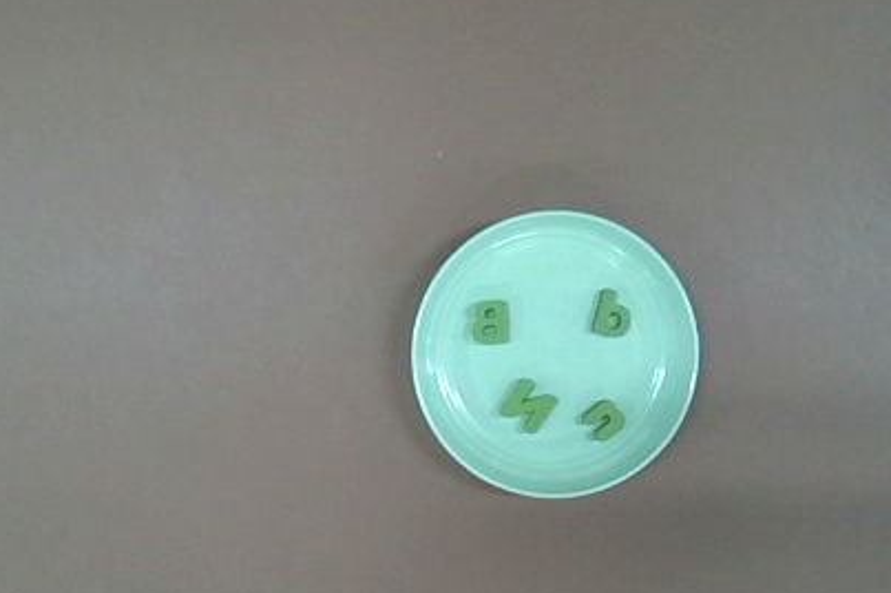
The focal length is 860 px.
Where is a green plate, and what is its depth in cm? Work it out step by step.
Location: (558, 302)
Opposite edges: (412, 354), (697, 354)
Size in the image = 697 - 412 = 285 px
True size ≈ 19.9 cm
Distance = focal length · true size / size in the image = 860 · 19.9 / 285 = 60.0 cm
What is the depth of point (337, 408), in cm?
62.3
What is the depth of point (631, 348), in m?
0.617
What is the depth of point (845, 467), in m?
0.628
